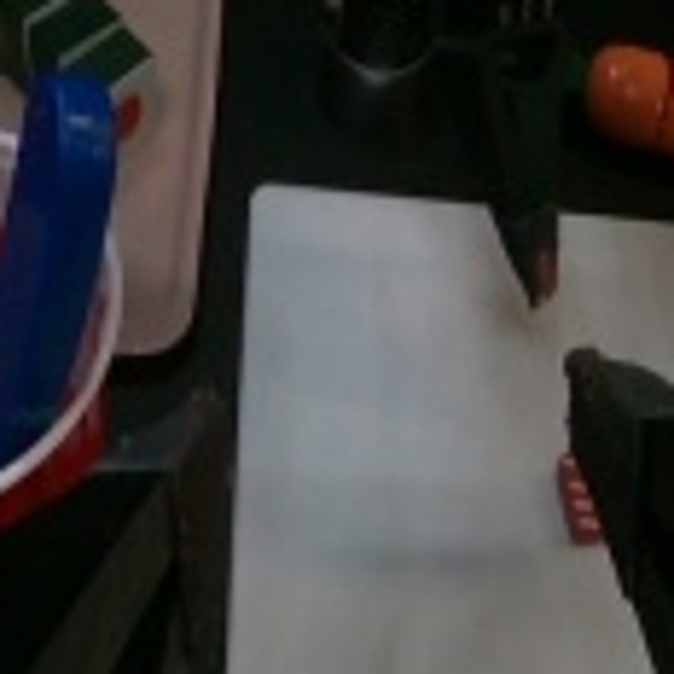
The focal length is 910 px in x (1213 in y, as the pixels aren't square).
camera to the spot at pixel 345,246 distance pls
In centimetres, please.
About 39.7 centimeters
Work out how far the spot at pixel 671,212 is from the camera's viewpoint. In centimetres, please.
About 43.4 centimeters
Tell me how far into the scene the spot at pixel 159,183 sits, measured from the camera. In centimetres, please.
About 40.5 centimeters
